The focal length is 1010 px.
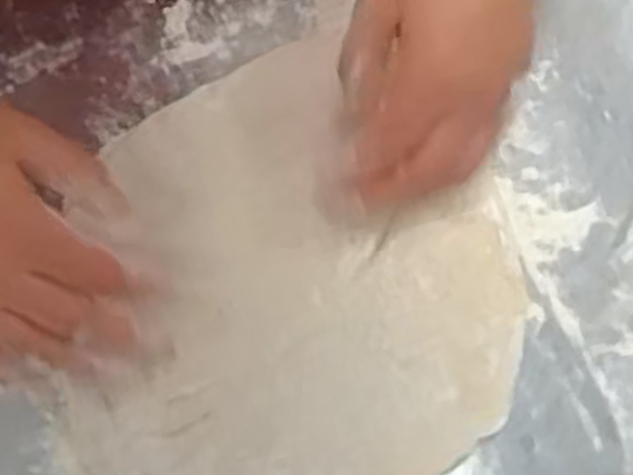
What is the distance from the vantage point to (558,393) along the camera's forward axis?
0.484 metres

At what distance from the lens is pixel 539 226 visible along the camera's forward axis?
19.60 inches

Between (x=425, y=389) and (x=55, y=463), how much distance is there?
17.8 centimetres

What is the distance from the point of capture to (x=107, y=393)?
455 mm

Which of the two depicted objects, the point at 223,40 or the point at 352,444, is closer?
the point at 352,444

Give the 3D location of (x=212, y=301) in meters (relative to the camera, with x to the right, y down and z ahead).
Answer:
(-0.048, 0.029, 0.464)

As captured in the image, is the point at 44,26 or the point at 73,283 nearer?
the point at 73,283

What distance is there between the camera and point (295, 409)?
45.8cm

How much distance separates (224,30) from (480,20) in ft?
0.542

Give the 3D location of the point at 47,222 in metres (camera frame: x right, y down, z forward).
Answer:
(-0.119, -0.007, 0.446)

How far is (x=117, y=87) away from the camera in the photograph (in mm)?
505

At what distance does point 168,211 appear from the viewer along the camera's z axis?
0.478 meters

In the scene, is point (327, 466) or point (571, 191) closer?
point (327, 466)

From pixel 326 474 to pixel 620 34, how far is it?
10.43 inches

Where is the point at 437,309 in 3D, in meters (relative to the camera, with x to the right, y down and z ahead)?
(0.055, 0.033, 0.467)

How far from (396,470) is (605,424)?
0.341 ft

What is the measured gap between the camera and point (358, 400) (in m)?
0.459

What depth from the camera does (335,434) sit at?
45.6 cm

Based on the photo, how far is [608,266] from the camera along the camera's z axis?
496mm

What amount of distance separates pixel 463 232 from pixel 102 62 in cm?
19.9

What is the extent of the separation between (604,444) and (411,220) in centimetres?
13.6
